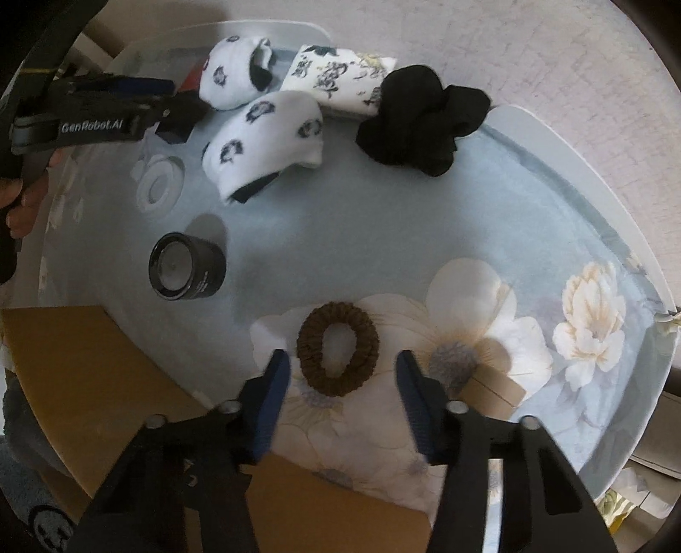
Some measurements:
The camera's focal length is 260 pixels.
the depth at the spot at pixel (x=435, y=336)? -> The depth is 0.130 meters.
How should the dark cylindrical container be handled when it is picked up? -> Grip it firmly around its sides and keep it upright.
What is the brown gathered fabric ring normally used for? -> Tying back hair
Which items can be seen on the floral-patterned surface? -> Patterned white cloth items, a tissue-like packet, a black fabric bundle, a white ring, a dark round container, a brown scrunchie and a small tan block
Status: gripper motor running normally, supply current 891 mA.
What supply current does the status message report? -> 891 mA
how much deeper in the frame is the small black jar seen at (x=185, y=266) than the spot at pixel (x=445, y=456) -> Roughly 0.053 meters.
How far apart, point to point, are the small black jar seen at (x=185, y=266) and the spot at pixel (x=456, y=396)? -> About 0.160 meters, straight-line.
